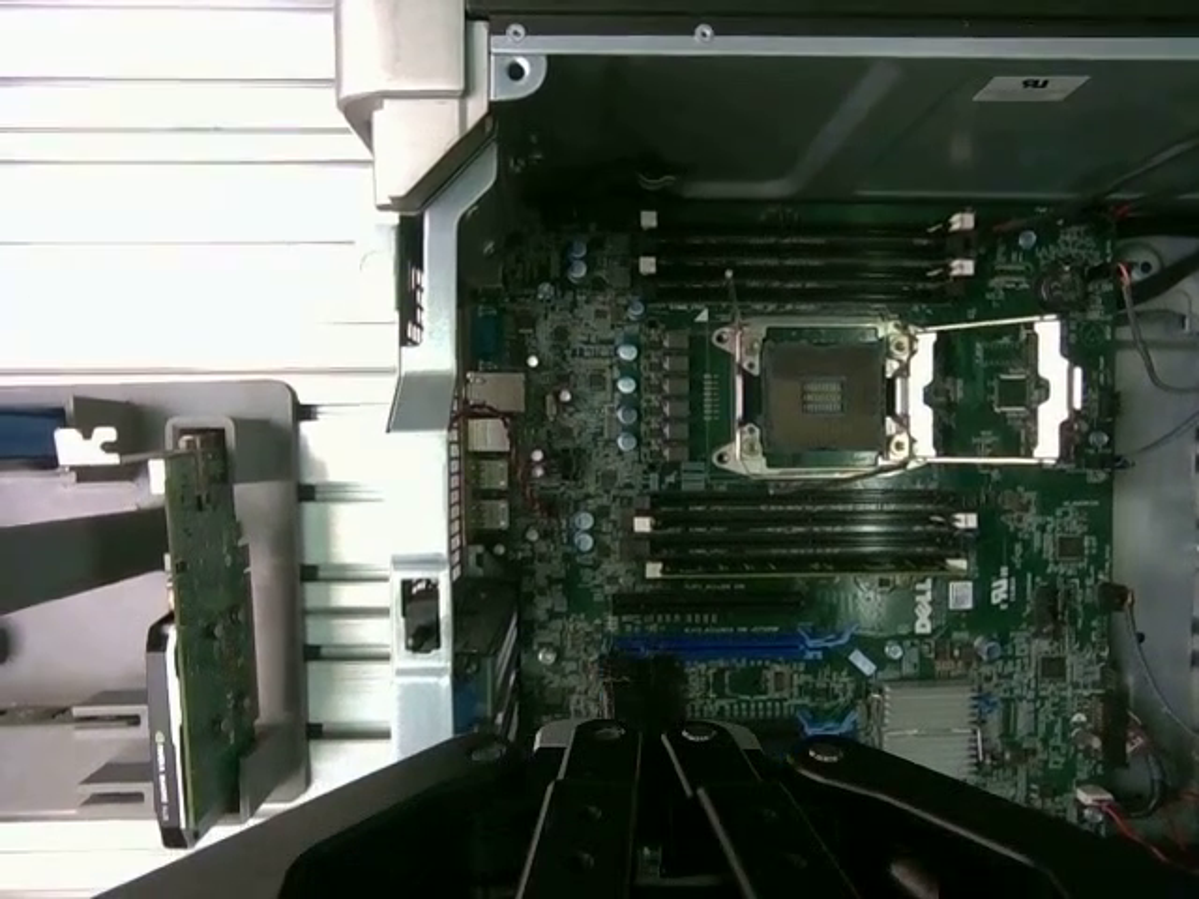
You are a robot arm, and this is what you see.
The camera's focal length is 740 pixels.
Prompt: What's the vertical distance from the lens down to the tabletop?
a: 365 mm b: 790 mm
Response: a

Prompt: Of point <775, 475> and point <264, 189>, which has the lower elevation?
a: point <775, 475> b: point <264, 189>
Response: b

